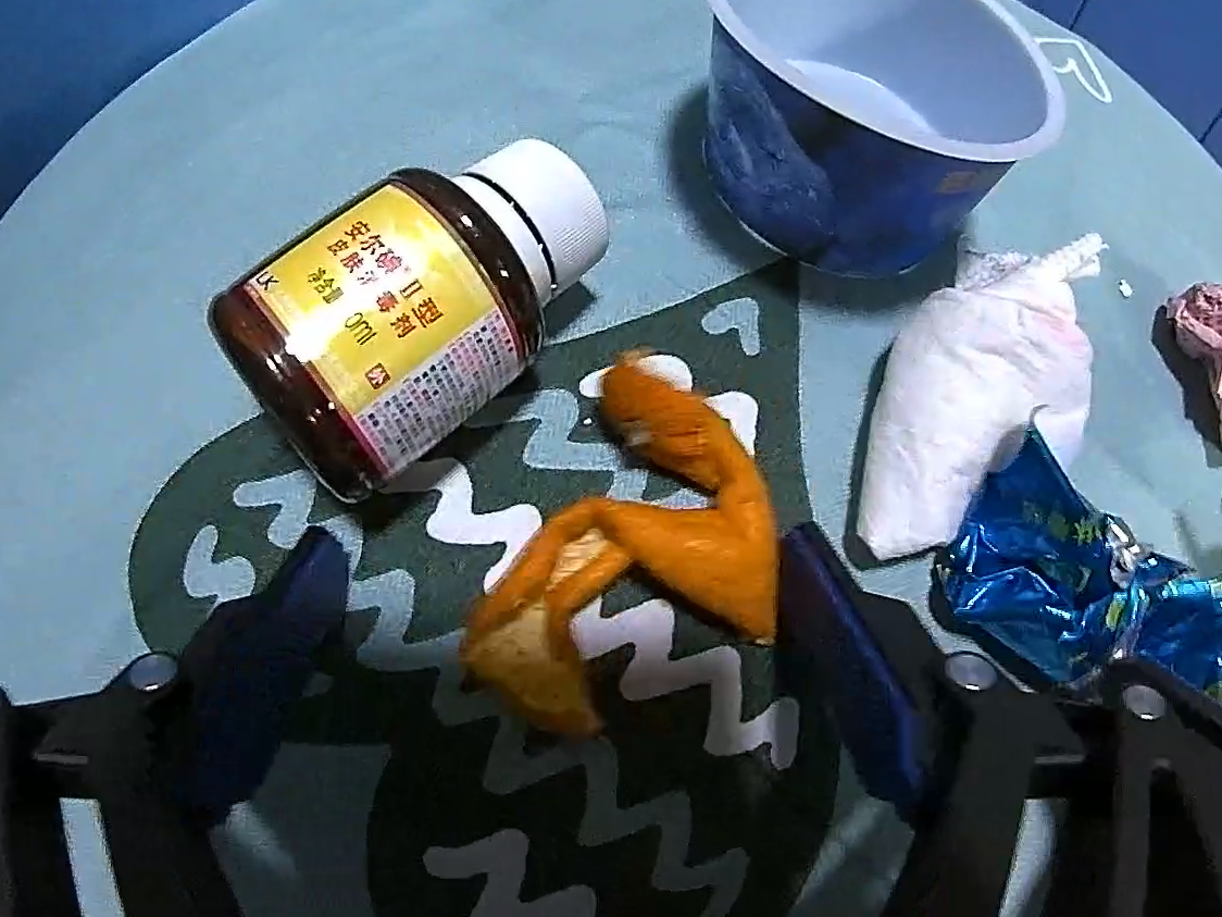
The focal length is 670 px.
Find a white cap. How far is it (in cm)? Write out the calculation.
Pixel: (530, 184)
Endpoints: (500, 149), (586, 271)
Size in pixels = sqrt((586 - 500)^2 + (271 - 149)^2) = 149 px
Physical size ≈ 2.8 cm
Depth = focal length * physical size / size in pixels = 670 * 2.8 / 149 = 12.6 cm
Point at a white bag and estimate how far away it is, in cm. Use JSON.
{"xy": [995, 356], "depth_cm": 11.1}
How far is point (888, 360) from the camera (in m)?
0.126
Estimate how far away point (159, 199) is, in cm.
16.3
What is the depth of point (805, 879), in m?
0.091
